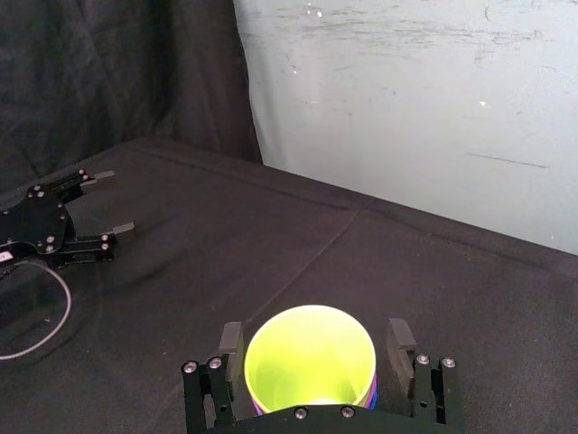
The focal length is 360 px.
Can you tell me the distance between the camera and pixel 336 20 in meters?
0.659

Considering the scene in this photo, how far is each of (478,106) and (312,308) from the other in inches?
20.62

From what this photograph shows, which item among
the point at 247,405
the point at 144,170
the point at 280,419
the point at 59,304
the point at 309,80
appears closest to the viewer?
the point at 280,419

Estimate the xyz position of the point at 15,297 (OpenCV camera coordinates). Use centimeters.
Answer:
(-31.5, 8.5, 40.1)

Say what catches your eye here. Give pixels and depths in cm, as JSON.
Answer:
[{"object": "yellow-green cup", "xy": [309, 355], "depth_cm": 21.2}]

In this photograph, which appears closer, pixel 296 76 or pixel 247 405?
pixel 247 405

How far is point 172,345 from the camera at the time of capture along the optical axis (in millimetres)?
319

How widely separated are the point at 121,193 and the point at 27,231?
28.6cm

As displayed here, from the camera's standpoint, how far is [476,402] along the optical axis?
24.4 cm

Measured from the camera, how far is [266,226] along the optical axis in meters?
0.449

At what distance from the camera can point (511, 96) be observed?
0.528 metres

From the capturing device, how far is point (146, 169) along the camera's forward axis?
64.6 centimetres

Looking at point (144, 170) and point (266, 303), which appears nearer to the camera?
point (266, 303)

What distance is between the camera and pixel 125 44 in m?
0.684

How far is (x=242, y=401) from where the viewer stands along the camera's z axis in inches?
10.53

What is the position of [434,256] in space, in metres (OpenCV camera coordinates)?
(0.145, 0.034, 0.362)

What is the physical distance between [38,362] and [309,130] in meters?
0.690

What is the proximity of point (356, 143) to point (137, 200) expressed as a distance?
0.461 metres
